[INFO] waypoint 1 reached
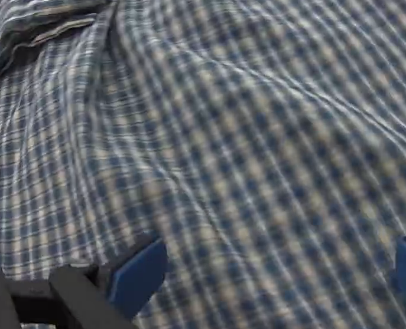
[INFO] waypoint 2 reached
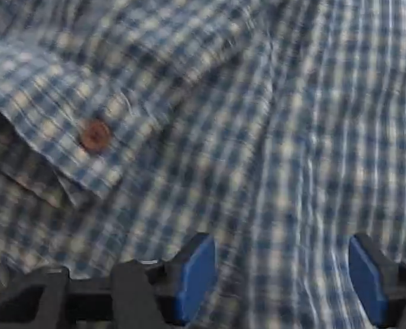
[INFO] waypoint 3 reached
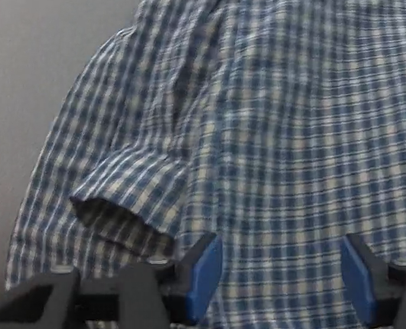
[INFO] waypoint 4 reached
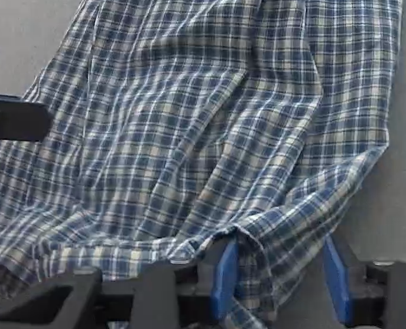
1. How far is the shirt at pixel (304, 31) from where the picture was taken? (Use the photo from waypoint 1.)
From the lens, the shirt at pixel (304, 31) is about 212 millimeters away.
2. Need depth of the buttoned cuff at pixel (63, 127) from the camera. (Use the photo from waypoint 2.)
Along the camera's viewing axis, the buttoned cuff at pixel (63, 127) is 182 millimeters out.
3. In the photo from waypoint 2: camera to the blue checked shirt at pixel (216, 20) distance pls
The estimated depth of the blue checked shirt at pixel (216, 20) from the camera is 213 millimeters.
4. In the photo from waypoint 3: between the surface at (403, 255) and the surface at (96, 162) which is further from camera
Of the surface at (403, 255) and the surface at (96, 162), the camera is farther from the surface at (96, 162).
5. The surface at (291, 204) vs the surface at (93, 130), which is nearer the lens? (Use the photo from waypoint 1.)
Of the surface at (291, 204) and the surface at (93, 130), the shallower in depth is the surface at (291, 204).
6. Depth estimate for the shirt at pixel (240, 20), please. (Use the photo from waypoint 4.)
The range from the camera to the shirt at pixel (240, 20) is 242 millimeters.
